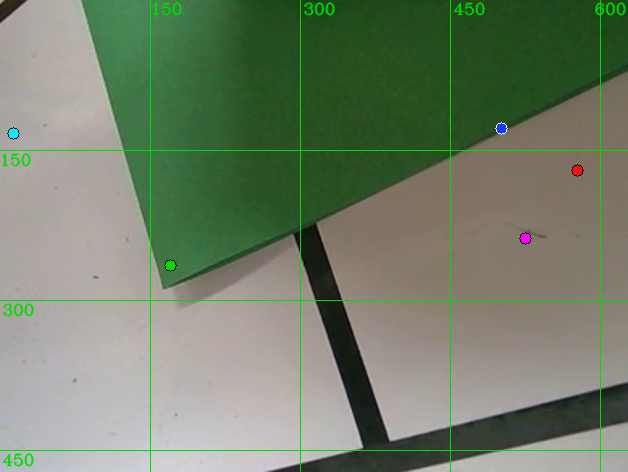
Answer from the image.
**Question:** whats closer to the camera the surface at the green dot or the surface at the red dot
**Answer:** The surface at the red dot

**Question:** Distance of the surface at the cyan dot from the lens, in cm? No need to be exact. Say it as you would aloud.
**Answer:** Twelve centimetres

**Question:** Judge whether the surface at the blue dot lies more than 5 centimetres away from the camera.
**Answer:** Yes

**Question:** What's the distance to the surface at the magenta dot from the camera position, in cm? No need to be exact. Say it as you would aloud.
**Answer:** Eight centimetres

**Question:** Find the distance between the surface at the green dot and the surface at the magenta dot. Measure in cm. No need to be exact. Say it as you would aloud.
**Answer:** Five centimetres

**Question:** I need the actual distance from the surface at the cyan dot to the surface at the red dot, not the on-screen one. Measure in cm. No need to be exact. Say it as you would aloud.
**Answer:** Ten centimetres

